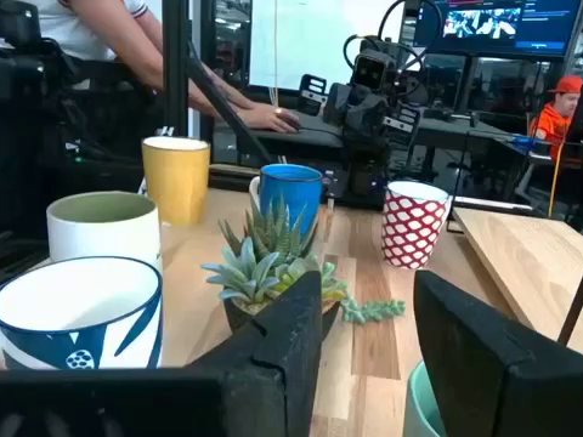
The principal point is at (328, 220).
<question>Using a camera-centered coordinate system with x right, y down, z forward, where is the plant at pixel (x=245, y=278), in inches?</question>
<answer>-2.7, 1.8, 11.9</answer>
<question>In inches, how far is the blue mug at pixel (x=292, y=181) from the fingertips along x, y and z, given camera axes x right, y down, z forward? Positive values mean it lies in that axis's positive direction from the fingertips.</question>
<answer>-2.6, -2.7, 15.9</answer>
